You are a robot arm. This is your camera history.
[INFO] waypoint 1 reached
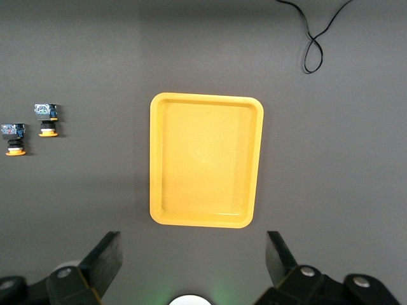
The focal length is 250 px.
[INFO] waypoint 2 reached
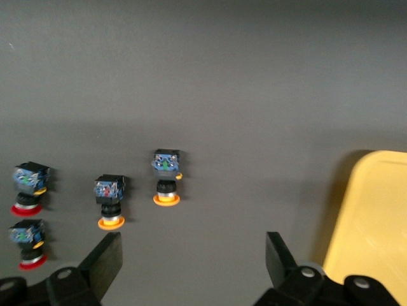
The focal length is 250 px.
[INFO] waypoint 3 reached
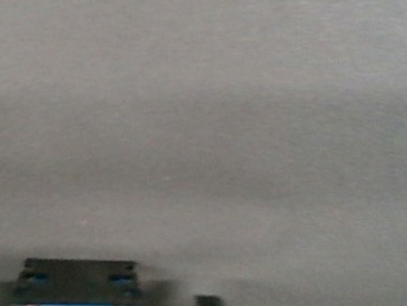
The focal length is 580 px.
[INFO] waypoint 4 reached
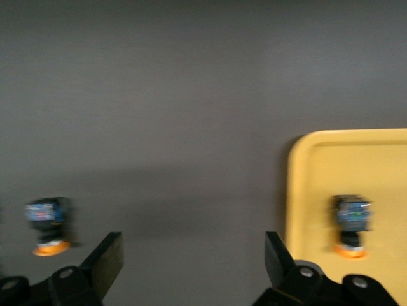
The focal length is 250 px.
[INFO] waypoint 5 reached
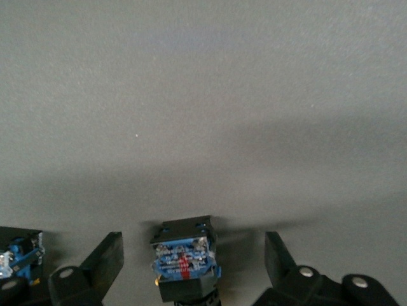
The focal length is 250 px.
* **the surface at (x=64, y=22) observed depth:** 15 centimeters
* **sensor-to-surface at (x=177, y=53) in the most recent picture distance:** 15 centimeters
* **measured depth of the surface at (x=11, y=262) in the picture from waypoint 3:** 16 centimeters
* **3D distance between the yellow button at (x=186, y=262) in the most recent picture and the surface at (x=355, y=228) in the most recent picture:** 11 centimeters
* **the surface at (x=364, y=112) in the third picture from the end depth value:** 17 centimeters
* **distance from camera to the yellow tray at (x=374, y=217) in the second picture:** 38 centimeters
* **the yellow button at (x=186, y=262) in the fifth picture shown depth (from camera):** 14 centimeters
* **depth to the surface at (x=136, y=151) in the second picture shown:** 37 centimeters
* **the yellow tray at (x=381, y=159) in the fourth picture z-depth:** 32 centimeters
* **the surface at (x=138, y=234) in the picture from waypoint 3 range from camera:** 17 centimeters
